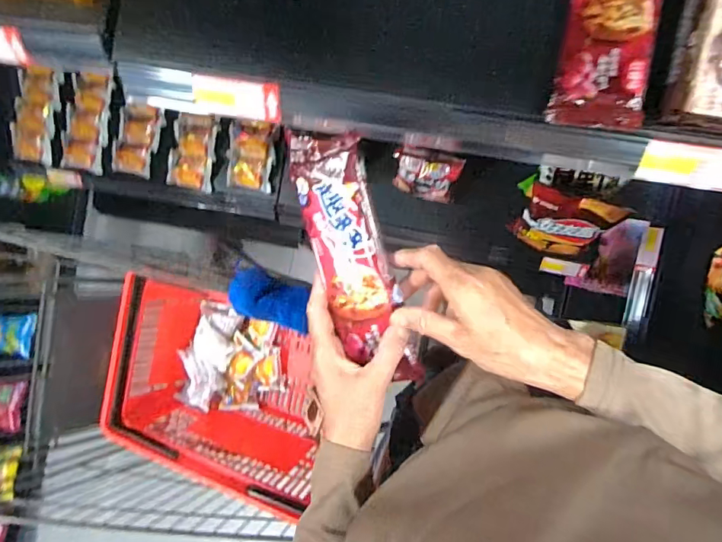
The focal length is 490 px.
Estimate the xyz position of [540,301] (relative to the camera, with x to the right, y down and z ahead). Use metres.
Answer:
(0.486, 0.084, 1.318)

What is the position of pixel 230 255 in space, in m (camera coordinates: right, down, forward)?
(-0.331, -0.040, 1.234)

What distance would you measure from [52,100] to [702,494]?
1.350 metres

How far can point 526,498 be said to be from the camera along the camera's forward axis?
308 mm

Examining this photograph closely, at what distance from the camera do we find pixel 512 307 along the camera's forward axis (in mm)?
367

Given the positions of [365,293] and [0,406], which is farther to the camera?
[0,406]

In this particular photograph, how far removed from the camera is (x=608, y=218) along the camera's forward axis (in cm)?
81.9

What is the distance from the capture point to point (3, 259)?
1.382 metres

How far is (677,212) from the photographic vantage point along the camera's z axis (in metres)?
0.961

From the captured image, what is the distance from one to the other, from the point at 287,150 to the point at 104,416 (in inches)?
24.11

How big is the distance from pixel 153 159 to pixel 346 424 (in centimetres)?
89.6

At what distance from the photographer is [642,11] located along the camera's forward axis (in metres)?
0.398

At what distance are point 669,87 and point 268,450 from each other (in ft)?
3.102

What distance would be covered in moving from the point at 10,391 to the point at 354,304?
4.724 feet

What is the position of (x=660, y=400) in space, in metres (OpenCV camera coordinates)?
(0.210, 0.091, 0.340)

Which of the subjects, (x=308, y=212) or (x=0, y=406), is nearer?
(x=308, y=212)

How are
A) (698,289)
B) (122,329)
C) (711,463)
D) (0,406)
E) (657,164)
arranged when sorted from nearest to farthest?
(711,463) → (657,164) → (122,329) → (698,289) → (0,406)

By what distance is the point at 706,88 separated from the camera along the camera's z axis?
14.64 inches

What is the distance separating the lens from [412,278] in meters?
0.438

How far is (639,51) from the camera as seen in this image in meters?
0.402

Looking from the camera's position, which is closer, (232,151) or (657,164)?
(657,164)

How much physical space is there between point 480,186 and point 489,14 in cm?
36.1

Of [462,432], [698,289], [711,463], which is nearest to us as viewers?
[711,463]
